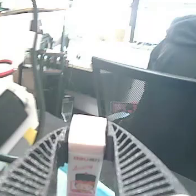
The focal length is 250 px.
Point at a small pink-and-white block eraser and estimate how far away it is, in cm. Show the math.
Pixel: (85, 171)
Opposite edges: (68, 159), (102, 164)
Apparent size = √((102 − 68)² + (164 − 159)²) = 34 px
Real size ≈ 1.8 cm
Depth = focal length × real size / apparent size = 250 × 1.8 / 34 = 13.2 cm
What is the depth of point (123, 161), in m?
0.100
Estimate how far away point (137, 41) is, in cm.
248.3
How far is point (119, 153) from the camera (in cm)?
10.4
